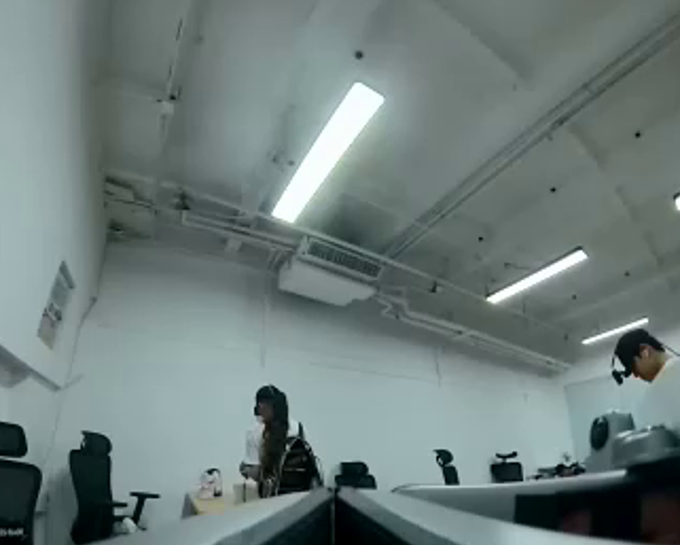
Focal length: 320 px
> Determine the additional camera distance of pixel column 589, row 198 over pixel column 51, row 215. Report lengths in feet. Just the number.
4.9
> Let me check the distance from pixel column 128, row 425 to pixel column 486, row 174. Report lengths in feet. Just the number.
12.7
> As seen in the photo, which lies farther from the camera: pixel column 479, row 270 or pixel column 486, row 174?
pixel column 479, row 270
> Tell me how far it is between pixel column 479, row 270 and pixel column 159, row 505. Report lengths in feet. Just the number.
15.3
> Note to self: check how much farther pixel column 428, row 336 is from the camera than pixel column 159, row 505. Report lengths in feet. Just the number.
8.2
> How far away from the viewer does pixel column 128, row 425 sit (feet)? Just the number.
7.3
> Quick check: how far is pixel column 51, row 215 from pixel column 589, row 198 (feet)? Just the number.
15.3
